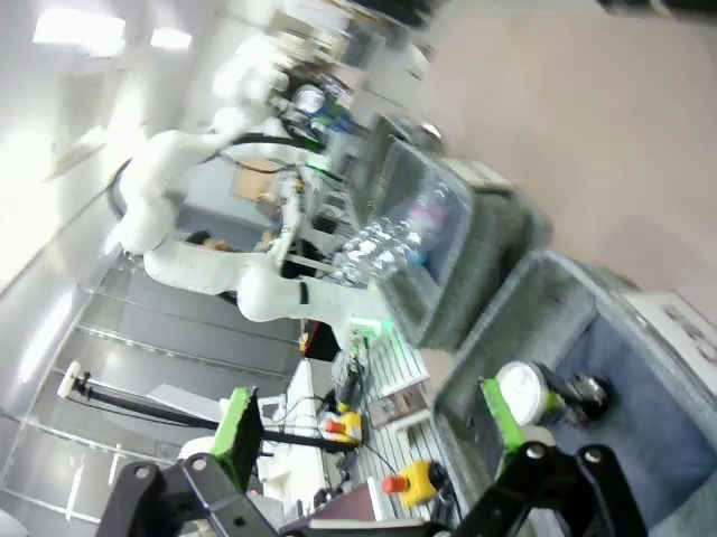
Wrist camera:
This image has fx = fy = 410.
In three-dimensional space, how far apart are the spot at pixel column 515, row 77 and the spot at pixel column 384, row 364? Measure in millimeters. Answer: Approximately 737 millimeters.
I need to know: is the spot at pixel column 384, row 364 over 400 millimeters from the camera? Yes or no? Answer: Yes.
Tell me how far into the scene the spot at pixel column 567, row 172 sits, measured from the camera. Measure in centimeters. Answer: About 42.7 centimeters.
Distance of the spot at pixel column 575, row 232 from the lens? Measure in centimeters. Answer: The camera is 39.8 centimeters from the spot at pixel column 575, row 232.
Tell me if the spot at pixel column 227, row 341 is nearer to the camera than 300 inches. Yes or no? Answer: Yes.
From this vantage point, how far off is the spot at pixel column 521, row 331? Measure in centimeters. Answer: About 39.1 centimeters.
